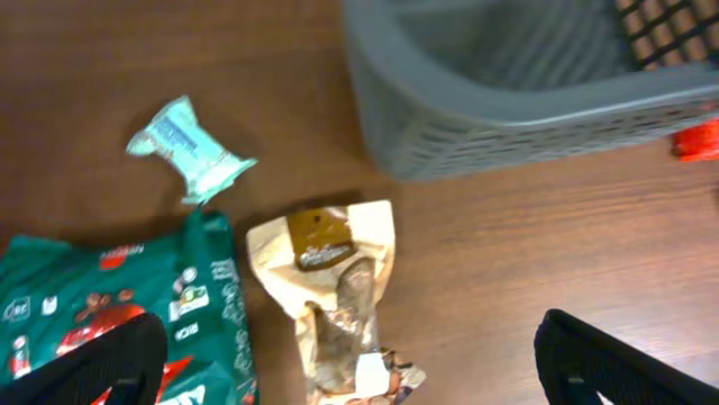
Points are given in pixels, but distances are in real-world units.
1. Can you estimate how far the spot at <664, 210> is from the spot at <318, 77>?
Approx. 46.8 cm.
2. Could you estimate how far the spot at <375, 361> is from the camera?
Approx. 31.6 cm.
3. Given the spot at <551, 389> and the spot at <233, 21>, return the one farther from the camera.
The spot at <233, 21>.
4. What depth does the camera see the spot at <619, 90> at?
Approx. 16.2 cm.
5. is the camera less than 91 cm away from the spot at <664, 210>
Yep.
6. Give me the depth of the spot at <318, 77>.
Approx. 45.4 cm.
